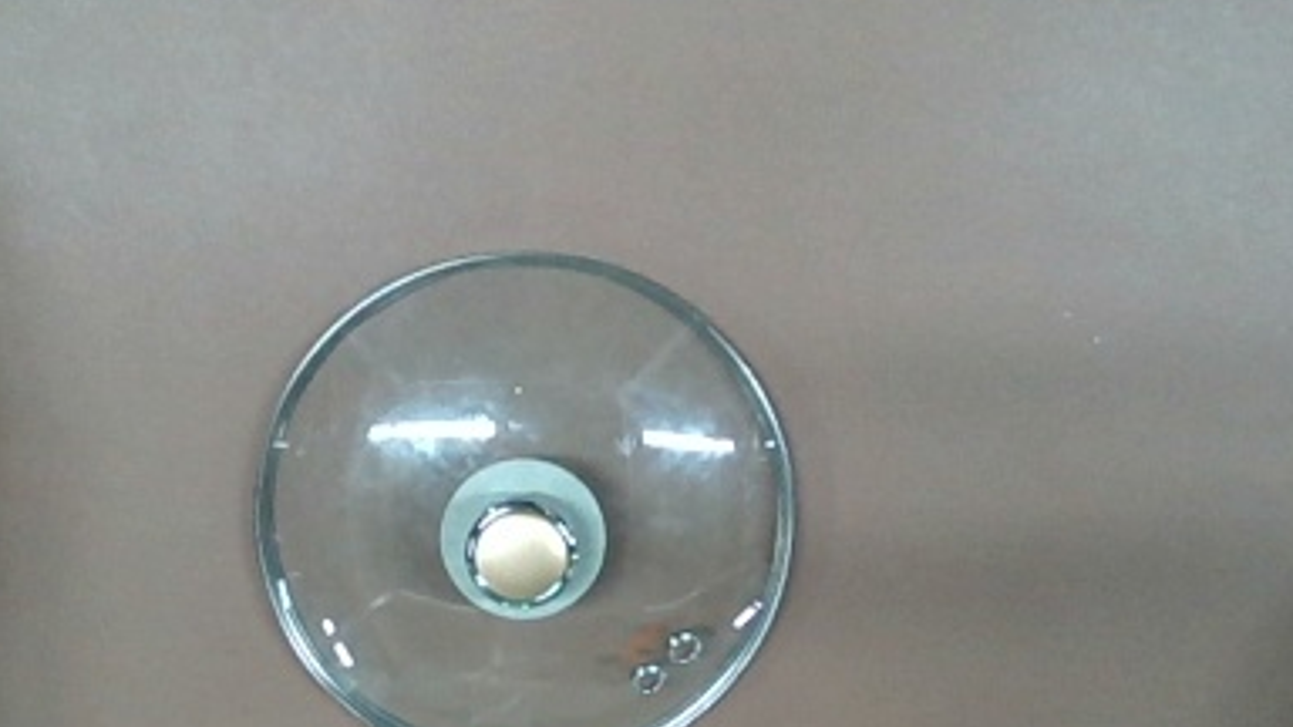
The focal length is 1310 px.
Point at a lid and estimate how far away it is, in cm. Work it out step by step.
Pixel: (526, 476)
Opposite edges: (257, 511), (792, 511)
Apparent size = 792 - 257 = 535 px
Physical size ~ 24.2 cm
Distance from the camera = focal length * physical size / apparent size = 1310 * 24.2 / 535 = 59.3 cm
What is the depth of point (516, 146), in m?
0.564
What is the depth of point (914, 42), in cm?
55.2
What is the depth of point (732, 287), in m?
0.573
